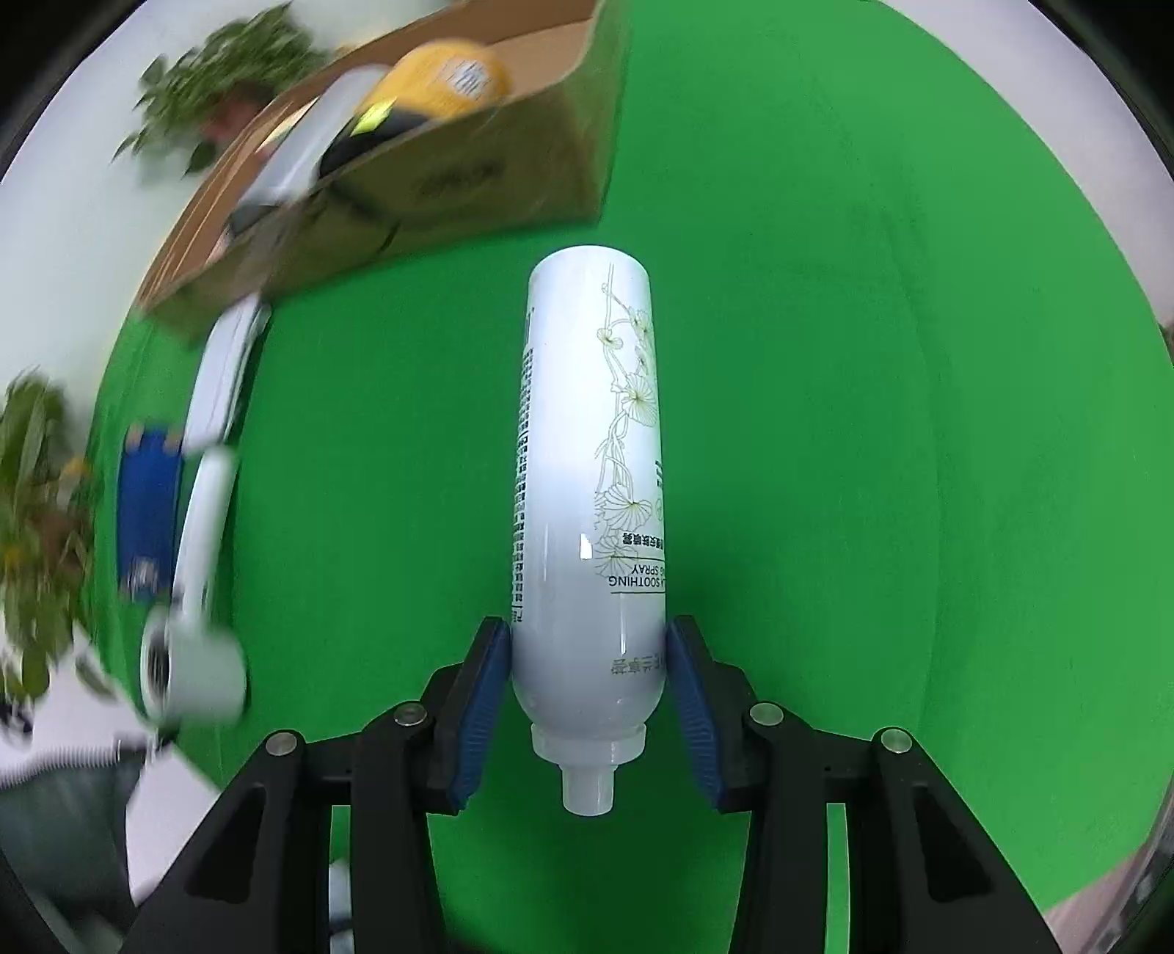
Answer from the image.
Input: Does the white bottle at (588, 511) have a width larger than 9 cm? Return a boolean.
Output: false
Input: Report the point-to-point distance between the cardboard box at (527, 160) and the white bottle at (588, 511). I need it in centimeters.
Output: Roughly 17.1 cm.
